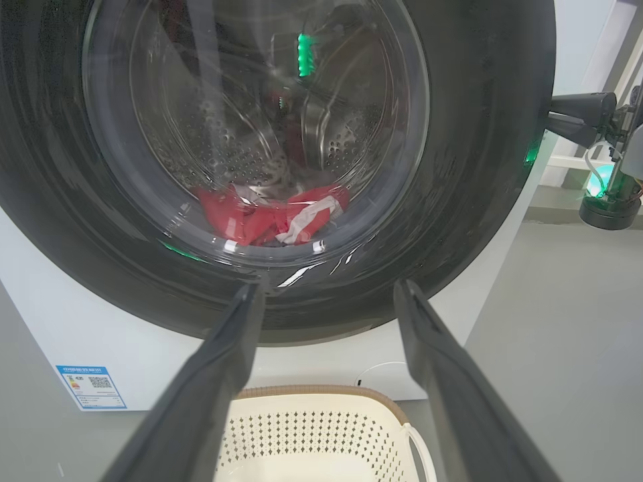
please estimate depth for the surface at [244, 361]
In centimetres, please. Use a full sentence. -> The surface at [244, 361] appears at a camera distance of 8.2 cm.
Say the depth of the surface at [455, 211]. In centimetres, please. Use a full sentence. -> The distance between the lens and the surface at [455, 211] is 31.1 cm.
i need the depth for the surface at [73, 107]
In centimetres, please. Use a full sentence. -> From where the picture was taken, the surface at [73, 107] is about 27.5 cm away.
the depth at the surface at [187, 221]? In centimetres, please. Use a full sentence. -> The range from the camera to the surface at [187, 221] is 36.0 cm.
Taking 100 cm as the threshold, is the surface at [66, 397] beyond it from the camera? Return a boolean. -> False
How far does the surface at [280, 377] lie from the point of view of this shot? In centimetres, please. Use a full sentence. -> From where the picture was taken, the surface at [280, 377] is about 46.8 cm away.
